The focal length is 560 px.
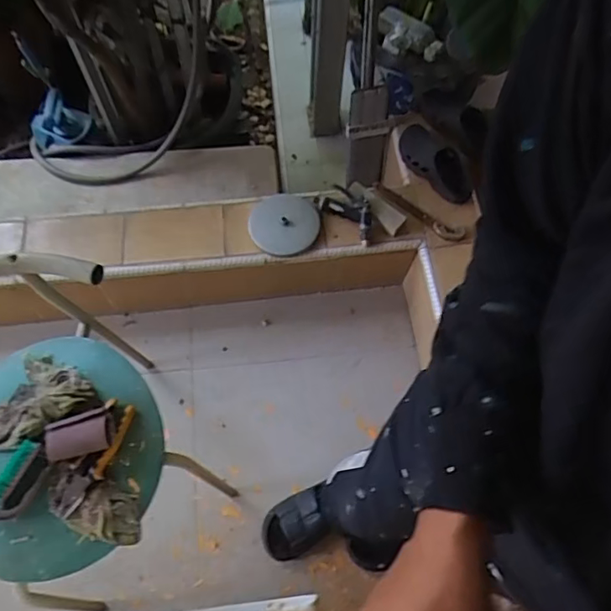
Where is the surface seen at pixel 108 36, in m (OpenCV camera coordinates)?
(-0.460, -0.628, 1.268)

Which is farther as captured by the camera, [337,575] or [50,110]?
[50,110]

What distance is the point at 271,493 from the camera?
4.306ft

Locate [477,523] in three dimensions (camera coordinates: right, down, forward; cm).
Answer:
(9.6, 12.1, 31.6)

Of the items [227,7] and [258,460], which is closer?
[258,460]

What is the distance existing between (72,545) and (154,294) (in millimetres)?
628

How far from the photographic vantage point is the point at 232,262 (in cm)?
129.5

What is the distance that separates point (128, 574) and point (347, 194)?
98.9 centimetres

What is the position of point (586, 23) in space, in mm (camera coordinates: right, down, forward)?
(119, -119, 235)

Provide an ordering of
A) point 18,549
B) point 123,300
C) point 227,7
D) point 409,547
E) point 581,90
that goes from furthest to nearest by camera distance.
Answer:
point 227,7, point 123,300, point 18,549, point 409,547, point 581,90

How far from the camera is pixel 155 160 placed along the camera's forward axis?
1.49 metres

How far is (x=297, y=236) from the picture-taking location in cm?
130.8

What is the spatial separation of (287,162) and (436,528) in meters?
1.42

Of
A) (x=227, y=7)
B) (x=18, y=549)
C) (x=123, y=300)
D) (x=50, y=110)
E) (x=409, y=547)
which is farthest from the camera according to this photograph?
(x=227, y=7)

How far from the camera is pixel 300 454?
1351mm

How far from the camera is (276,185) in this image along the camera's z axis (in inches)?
64.68

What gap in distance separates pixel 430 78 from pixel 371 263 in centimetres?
49.6

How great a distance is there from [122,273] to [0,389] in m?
0.39

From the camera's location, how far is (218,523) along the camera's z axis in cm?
128.0

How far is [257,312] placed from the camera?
57.49 inches

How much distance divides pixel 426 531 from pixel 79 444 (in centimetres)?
69.6

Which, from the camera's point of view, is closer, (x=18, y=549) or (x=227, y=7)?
(x=18, y=549)

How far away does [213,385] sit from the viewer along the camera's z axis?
4.565 feet
